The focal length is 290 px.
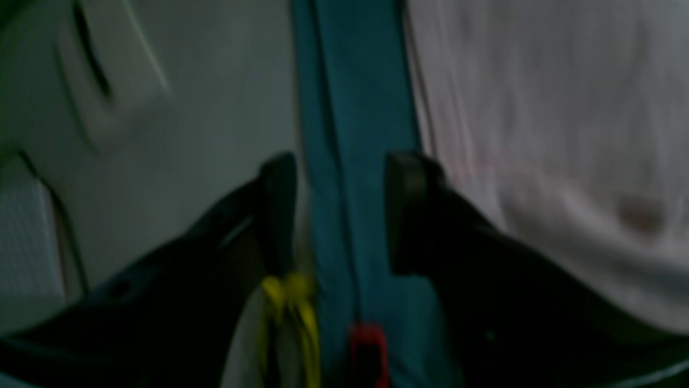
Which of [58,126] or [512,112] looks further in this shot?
[58,126]

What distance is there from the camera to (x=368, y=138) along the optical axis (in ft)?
0.816

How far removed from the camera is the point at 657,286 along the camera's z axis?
0.199m

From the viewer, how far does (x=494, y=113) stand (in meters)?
0.227

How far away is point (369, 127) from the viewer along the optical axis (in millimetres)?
249

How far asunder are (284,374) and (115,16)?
0.407 m

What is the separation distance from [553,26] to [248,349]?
1.195 ft

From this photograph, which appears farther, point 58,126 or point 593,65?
point 58,126

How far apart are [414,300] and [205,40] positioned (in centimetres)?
31.3

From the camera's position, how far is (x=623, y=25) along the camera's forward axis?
20.8cm

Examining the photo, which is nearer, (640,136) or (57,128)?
(640,136)

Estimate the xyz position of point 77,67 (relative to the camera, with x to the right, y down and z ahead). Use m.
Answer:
(-0.310, -0.147, 0.326)

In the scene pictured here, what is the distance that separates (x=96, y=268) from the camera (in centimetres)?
31.3

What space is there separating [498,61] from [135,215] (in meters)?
0.370

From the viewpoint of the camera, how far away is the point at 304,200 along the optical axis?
10.20 inches

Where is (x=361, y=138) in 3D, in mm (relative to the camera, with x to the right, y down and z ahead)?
(10, -50, 250)

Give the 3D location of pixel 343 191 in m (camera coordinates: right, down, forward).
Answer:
(-0.006, -0.005, 0.252)

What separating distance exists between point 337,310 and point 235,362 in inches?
4.34

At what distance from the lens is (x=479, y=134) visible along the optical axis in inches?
8.99

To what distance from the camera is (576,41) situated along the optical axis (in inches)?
8.45

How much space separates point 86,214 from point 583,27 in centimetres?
49.8
